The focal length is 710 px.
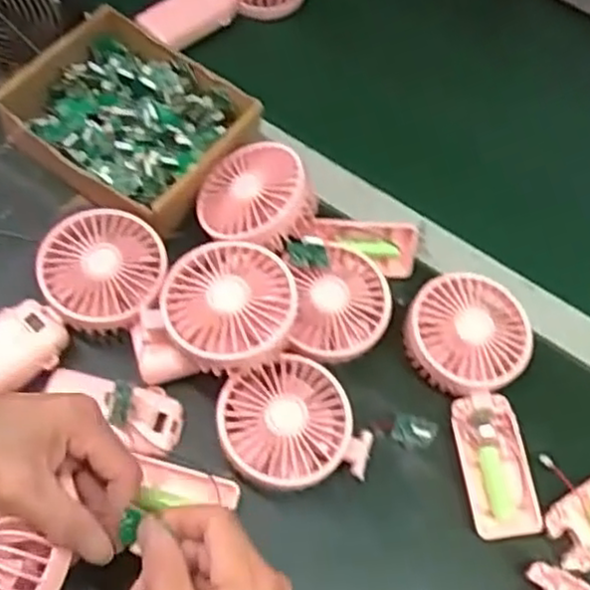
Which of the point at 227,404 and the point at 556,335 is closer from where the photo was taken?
the point at 227,404

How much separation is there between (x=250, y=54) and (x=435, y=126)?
0.22 meters

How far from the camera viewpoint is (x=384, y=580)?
0.46 m

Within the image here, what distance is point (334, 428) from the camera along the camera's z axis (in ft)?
1.55

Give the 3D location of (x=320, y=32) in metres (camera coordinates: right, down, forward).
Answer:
(0.026, -0.261, 0.701)

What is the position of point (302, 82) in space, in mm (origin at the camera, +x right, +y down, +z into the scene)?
(8, -213, 707)

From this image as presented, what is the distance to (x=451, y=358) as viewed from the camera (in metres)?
0.51

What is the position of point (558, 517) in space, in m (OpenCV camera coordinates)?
(0.183, 0.155, 0.497)

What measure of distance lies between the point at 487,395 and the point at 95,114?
1.229 feet

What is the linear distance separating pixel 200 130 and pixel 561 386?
34.5 centimetres

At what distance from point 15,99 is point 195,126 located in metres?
0.14

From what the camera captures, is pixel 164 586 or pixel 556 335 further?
pixel 556 335

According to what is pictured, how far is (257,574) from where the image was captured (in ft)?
1.11

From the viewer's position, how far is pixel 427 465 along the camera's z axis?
50.2 centimetres

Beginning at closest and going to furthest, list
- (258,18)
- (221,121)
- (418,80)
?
(221,121) < (258,18) < (418,80)

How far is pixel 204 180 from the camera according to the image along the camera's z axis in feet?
1.74

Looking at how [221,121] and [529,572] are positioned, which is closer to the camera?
[529,572]

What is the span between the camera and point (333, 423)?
47.5cm

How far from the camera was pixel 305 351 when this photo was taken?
49.3 cm

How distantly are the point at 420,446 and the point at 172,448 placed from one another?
0.580 ft

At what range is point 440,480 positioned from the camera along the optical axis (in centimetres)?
49.9

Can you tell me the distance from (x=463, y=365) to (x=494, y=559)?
132mm

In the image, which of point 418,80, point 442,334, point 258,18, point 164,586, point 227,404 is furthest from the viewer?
point 418,80
